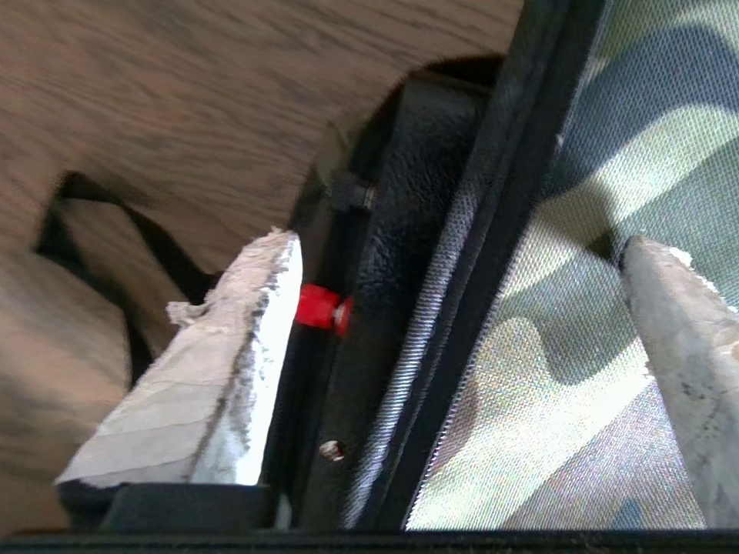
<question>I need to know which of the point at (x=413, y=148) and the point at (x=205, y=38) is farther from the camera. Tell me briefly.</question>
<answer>It's the point at (x=205, y=38).</answer>
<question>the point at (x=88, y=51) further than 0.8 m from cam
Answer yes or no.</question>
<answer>No.</answer>
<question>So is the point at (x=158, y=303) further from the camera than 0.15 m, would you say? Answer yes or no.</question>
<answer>Yes.</answer>
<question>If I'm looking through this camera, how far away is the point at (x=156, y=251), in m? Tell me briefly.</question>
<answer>Around 0.35 m.</answer>
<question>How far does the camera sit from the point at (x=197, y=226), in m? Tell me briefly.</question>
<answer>Around 0.34 m.</answer>
